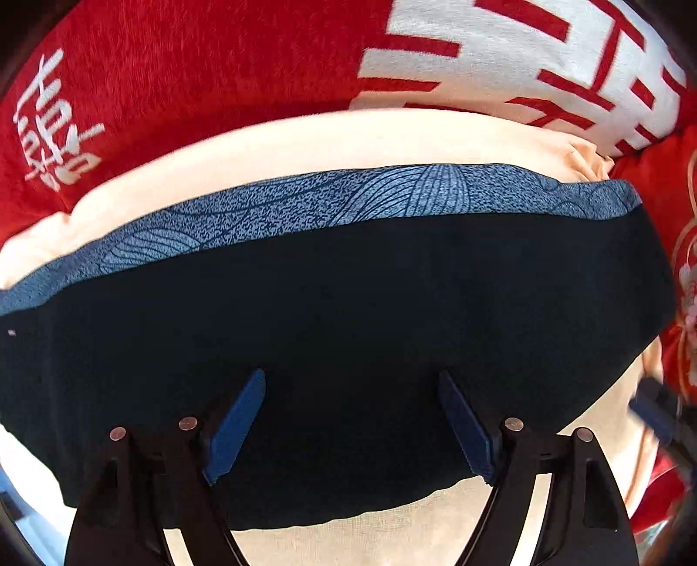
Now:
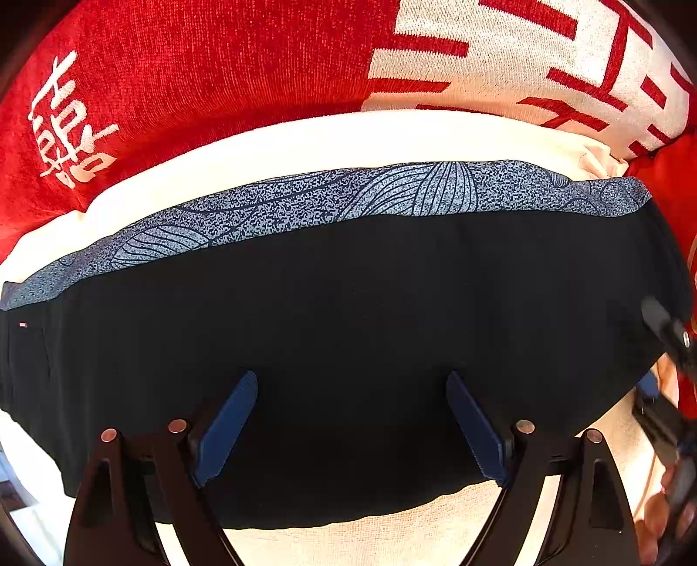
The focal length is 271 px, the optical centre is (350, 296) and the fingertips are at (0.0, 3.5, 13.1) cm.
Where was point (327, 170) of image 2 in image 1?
[319, 171]
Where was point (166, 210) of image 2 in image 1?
[155, 212]
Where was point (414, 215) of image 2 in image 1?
[407, 216]
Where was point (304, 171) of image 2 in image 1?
[295, 173]
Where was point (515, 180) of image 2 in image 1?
[505, 183]
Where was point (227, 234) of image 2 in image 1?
[219, 237]
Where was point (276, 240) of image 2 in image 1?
[269, 244]
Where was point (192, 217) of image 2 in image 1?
[182, 219]
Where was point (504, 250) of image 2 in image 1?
[495, 249]
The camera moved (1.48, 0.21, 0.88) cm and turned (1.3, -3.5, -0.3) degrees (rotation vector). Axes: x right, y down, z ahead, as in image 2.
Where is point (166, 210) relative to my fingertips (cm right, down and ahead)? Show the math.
Match in image 1: (155, 212)
Lens distortion: too large to triangulate
Depth by eye ≈ 13.8 cm
Right of the camera ≈ -11.8 cm
Down from the camera ≈ -5.6 cm
Offset = (right, down, depth) − fingertips = (-11.8, -5.6, 13.8) − (0.0, 3.5, 13.1) = (-11.8, -9.1, 0.7) cm
If I closed now, would that point be between the fingertips? no
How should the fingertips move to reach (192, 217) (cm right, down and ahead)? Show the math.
Match in image 1: (182, 219)
Lens distortion: too large to triangulate
Depth by eye ≈ 13.8 cm
Right of the camera ≈ -9.5 cm
Down from the camera ≈ -4.8 cm
Offset = (right, down, depth) − fingertips = (-9.5, -4.8, 13.8) − (0.0, 3.5, 13.1) = (-9.5, -8.3, 0.7) cm
If I closed now, would that point be between the fingertips? no
